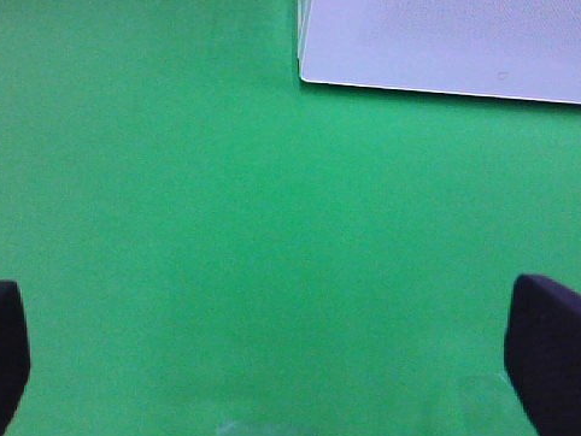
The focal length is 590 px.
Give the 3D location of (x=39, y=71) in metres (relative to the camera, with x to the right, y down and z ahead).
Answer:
(-0.229, -0.133, 0.528)

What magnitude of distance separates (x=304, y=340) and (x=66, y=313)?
15.5cm

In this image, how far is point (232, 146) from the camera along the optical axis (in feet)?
1.62

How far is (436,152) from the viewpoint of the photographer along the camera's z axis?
0.51 m

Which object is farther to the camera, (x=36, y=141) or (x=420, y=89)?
(x=420, y=89)

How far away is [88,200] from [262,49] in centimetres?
23.5

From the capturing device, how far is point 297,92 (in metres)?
0.54

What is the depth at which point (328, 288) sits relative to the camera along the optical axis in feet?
1.38

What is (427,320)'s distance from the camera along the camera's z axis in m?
0.41

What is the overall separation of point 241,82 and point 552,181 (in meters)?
0.28

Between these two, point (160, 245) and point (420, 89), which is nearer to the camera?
point (160, 245)

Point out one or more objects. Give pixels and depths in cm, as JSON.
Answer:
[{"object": "green table", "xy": [248, 181], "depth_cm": 47.3}]

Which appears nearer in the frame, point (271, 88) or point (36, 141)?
point (36, 141)

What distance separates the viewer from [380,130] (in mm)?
521

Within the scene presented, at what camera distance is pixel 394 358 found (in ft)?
1.29

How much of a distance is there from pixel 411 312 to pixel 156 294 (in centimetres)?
17.3

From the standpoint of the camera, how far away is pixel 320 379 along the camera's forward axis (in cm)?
38.0

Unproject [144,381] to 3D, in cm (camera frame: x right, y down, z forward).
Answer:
(-8.9, 9.8, 36.9)
